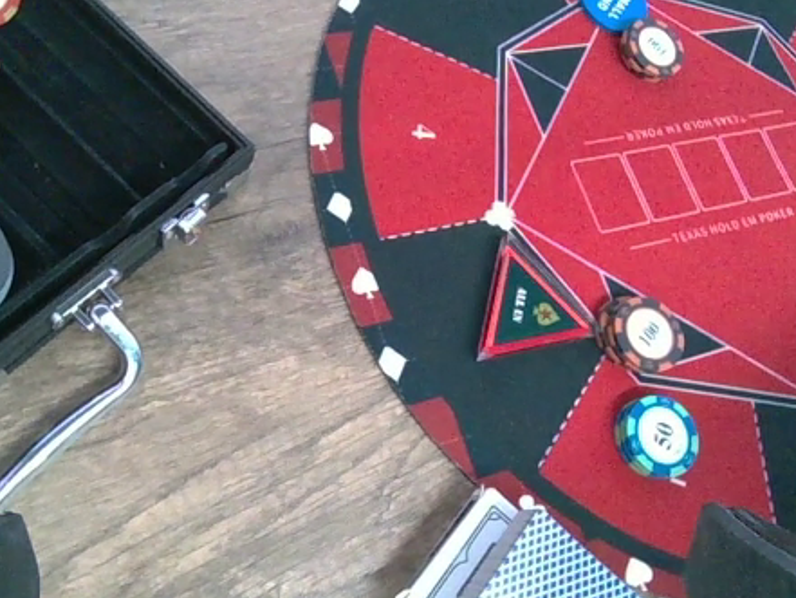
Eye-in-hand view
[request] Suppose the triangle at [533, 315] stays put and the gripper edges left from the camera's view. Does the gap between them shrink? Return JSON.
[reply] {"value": "no"}
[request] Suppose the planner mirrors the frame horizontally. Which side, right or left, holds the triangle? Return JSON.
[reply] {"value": "left"}
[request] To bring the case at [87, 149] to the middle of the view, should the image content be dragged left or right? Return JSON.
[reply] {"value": "right"}
